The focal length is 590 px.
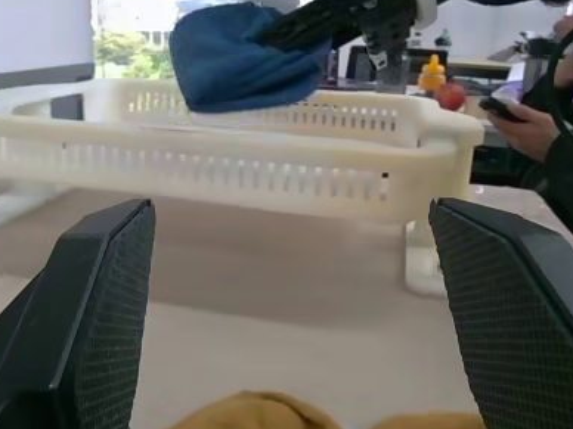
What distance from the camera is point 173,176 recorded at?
0.35 metres

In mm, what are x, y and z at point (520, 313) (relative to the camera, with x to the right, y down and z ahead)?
(29, 12, 75)

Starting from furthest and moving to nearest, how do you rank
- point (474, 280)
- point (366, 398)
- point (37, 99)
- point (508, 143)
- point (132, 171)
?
point (508, 143), point (37, 99), point (132, 171), point (366, 398), point (474, 280)

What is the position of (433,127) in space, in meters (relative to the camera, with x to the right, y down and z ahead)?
(0.089, -0.053, 0.359)

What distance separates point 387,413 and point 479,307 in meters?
0.19

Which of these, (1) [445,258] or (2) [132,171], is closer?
(1) [445,258]

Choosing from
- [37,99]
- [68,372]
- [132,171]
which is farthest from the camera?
[37,99]

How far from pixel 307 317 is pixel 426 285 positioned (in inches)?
3.39

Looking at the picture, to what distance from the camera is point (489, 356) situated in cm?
8.3

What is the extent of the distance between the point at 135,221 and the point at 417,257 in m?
0.35

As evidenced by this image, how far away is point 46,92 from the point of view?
48.0 cm

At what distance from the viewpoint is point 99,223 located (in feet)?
0.27

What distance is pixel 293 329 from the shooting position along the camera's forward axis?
0.33 meters

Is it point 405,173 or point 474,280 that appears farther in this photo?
point 405,173

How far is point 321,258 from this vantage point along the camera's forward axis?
0.42 meters

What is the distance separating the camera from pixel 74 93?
518mm

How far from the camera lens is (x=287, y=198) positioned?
344 millimetres

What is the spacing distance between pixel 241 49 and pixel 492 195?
13.85 inches

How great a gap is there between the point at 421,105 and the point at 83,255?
452 mm

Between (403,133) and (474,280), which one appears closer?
(474,280)

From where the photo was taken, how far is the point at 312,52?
1.105 ft

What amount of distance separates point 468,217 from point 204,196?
27.4 centimetres

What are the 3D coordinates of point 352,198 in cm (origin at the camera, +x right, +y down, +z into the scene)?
(3.7, -1.0, 33.6)
